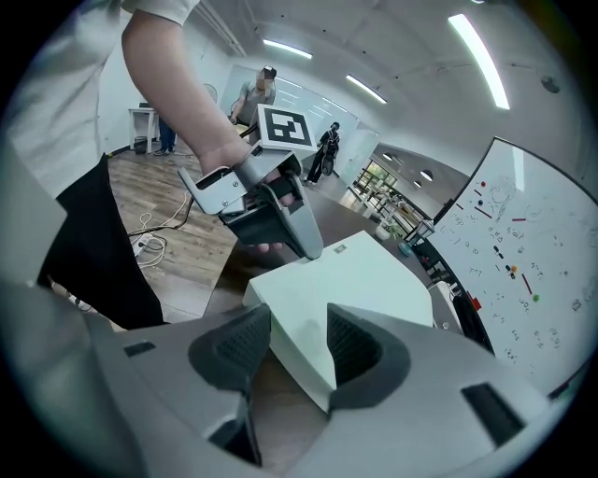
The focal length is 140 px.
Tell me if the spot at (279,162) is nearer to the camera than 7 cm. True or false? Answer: False
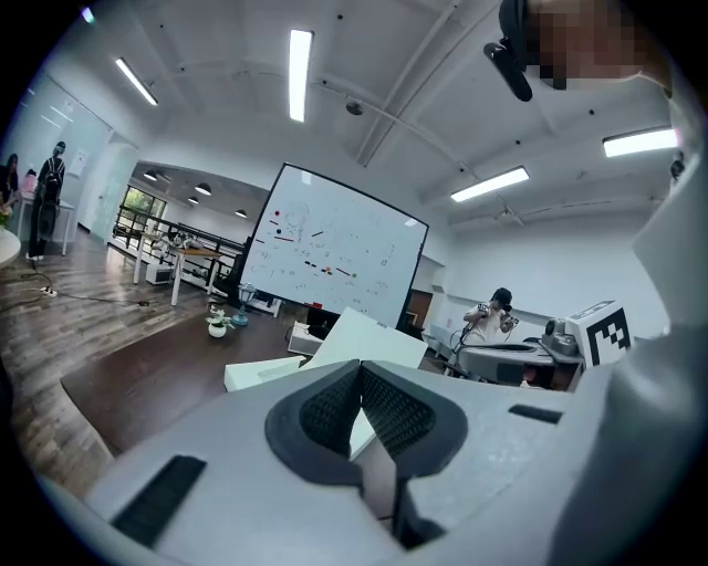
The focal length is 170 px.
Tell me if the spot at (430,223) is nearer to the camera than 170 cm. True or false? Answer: False
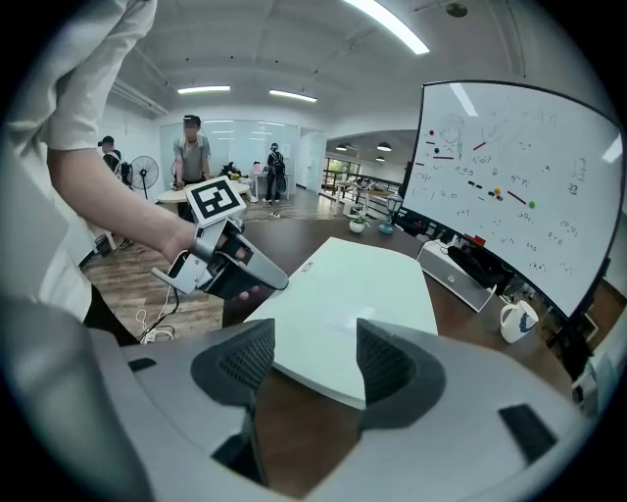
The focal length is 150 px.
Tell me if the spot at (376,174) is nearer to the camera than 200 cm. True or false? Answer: False
